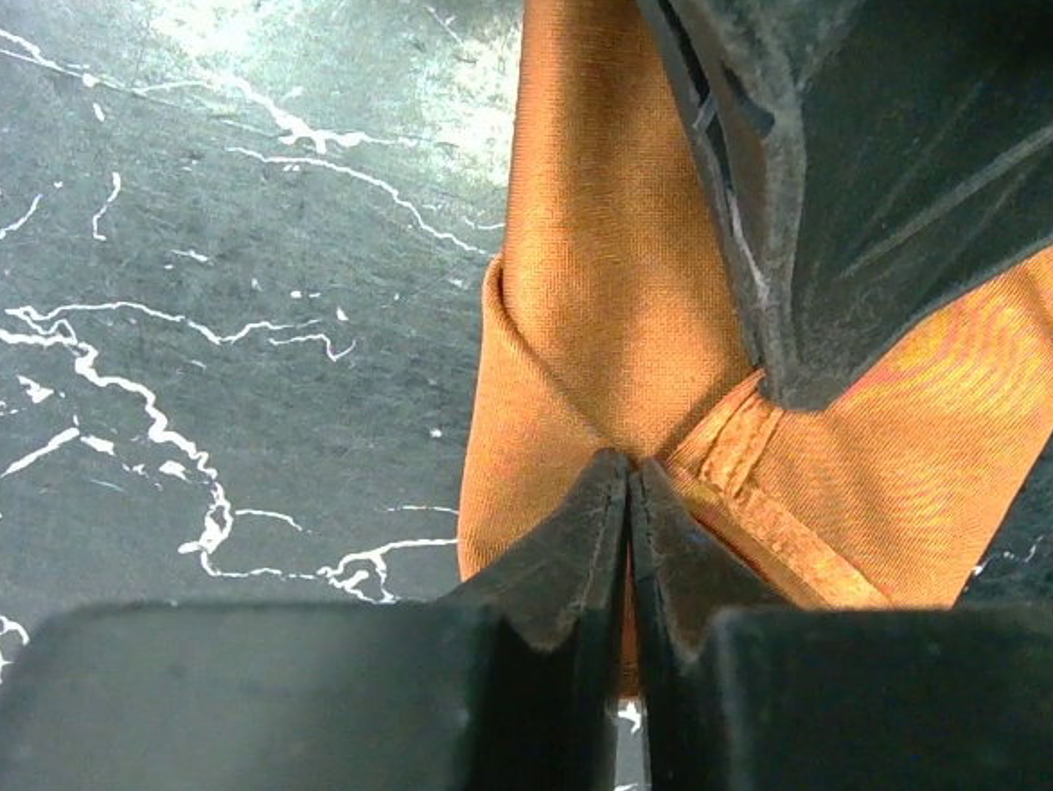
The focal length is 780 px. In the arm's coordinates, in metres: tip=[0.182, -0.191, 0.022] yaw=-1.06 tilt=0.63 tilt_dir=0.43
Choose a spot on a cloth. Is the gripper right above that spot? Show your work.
Cloth: pixel (856, 493)
Spot straight below the gripper: (623, 446)
Gap right in the image ~ 0.044 m
Gap up in the image ~ -0.005 m
Image right, in the arm's axes = (cos(yaw), sin(yaw)) = (cos(-1.06), sin(-1.06)) = (0.489, -0.872)
Image up, in the arm's axes = (-sin(yaw), cos(yaw)) = (0.872, 0.489)
Move = gap right * image right + gap up * image up = 0.044 * (0.489, -0.872) + (-0.005) * (0.872, 0.489) = (0.017, -0.041) m
Target = tip + move = (0.182, -0.191) + (0.017, -0.041) = (0.199, -0.232) m
Length of the move = sqrt(0.017**2 + (-0.041)**2) = 0.044 m
Lined up (within 0.02 m)? 0.044 >= 0.02, so no
